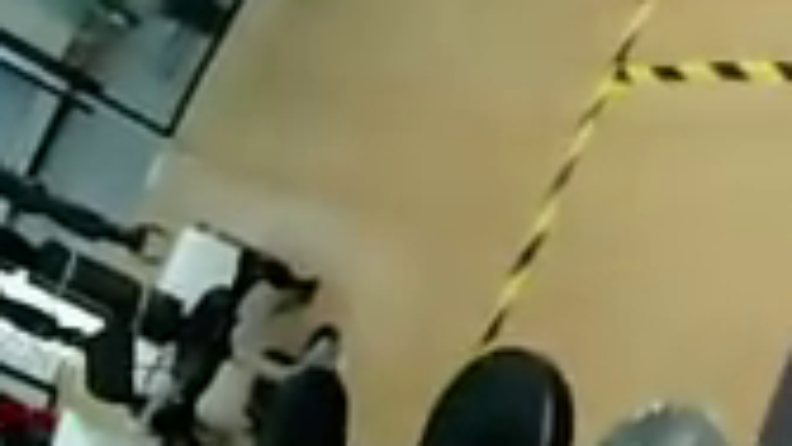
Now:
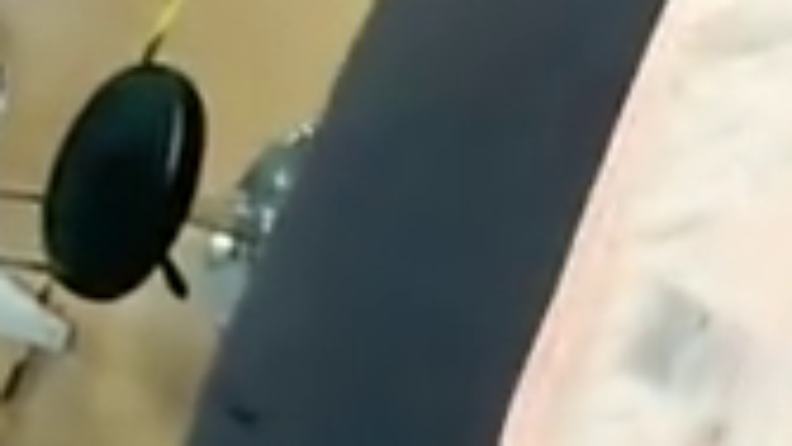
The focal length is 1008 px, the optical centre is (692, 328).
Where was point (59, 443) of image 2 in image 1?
out of view
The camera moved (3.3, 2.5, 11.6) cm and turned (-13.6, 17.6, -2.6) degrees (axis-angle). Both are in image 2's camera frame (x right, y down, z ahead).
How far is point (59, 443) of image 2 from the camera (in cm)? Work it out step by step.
In image 1: out of view, so can't triangulate
Depth by eye: about 147.6 cm
